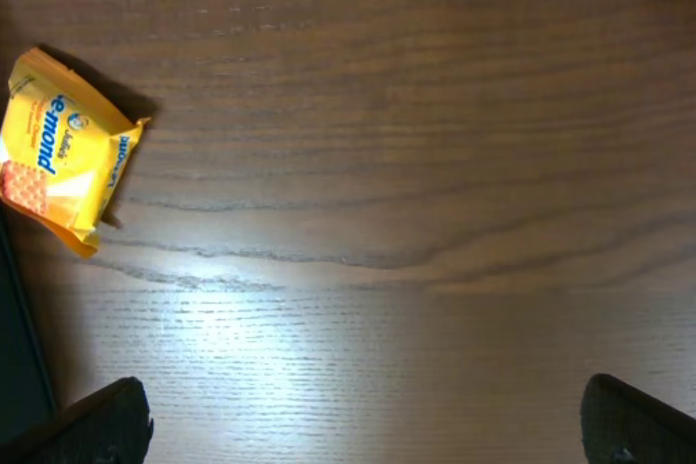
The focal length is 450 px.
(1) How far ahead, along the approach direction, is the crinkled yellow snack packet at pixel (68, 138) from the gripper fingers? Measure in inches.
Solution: 5.1 in
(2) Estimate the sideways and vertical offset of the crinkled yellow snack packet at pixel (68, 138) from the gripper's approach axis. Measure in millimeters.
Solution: 132 mm left and 32 mm up
